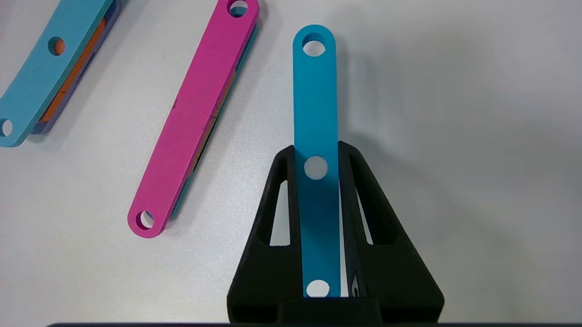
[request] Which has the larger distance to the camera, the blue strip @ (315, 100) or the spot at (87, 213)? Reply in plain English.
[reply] I'd go with the spot at (87, 213).
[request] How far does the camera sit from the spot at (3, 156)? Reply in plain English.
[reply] 0.165m or so.
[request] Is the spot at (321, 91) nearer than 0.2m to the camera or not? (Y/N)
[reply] Y
